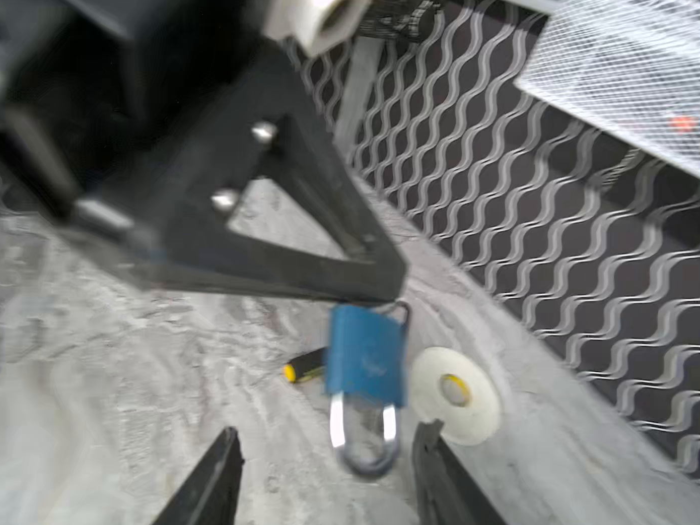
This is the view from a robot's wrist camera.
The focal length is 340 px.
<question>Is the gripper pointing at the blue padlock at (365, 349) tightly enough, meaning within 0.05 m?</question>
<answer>yes</answer>
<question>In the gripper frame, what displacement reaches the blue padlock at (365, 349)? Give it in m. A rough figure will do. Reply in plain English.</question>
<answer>Go 0.01 m right, 0.02 m up and 0.01 m forward.</answer>
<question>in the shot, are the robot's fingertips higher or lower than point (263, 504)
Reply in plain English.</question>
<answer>The robot's fingertips are higher in the shot.</answer>
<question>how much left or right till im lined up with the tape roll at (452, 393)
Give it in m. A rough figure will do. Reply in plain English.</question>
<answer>Around 0.17 m right.</answer>
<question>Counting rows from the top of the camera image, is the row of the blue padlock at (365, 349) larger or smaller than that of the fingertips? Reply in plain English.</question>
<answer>The row number is smaller for the blue padlock at (365, 349).</answer>
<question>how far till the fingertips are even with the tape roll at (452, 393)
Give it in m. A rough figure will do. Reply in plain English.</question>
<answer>About 0.25 m, forward only.</answer>
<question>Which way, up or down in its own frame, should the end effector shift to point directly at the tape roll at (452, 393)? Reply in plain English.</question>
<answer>To aim directly at the tape roll at (452, 393), the end effector must shift, in its own frame, down.</answer>
